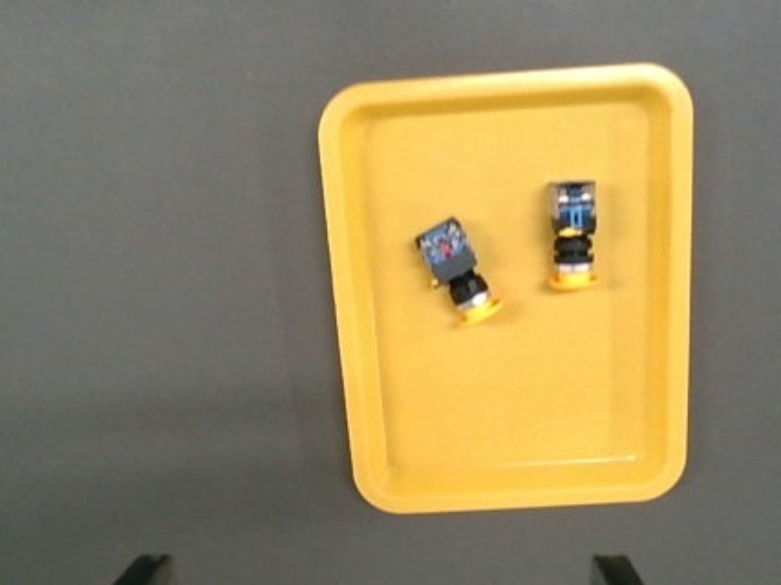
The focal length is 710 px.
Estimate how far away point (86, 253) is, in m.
0.560
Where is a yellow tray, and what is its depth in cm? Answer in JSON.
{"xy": [556, 404], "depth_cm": 57.7}
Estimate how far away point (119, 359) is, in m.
0.581
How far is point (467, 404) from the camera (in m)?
0.579
